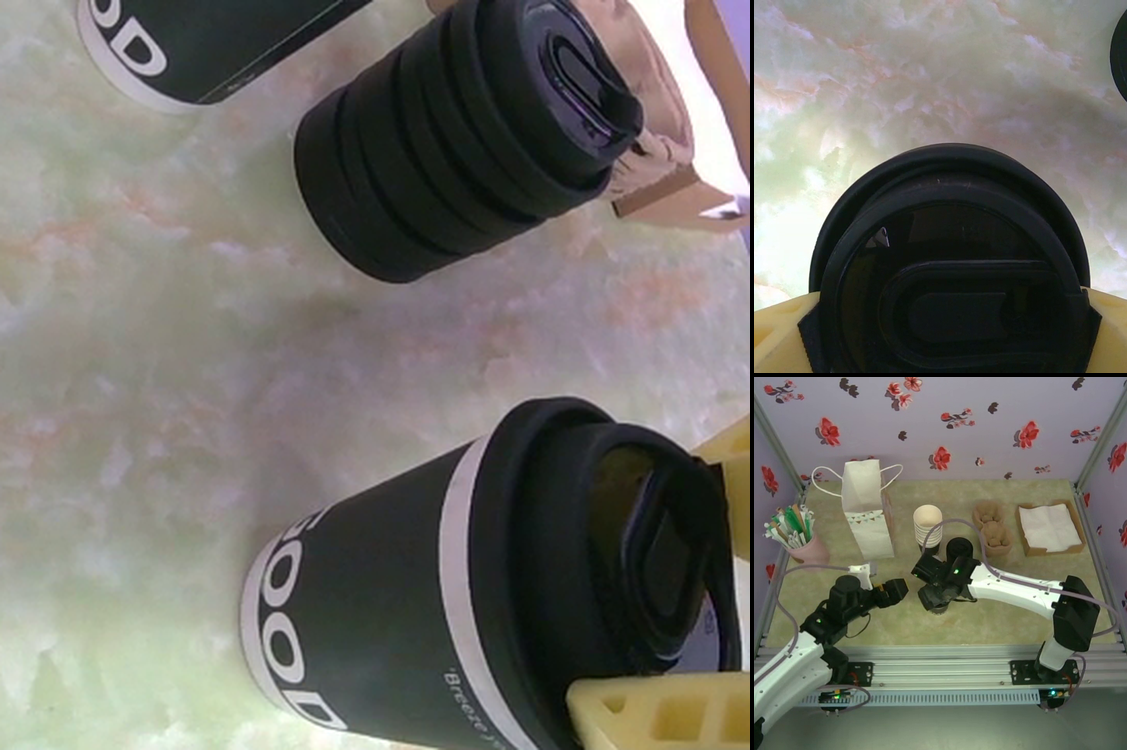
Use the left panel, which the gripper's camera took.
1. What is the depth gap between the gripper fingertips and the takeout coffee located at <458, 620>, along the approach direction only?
5.0 cm in the pointing direction.
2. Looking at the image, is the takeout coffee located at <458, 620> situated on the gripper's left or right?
Right!
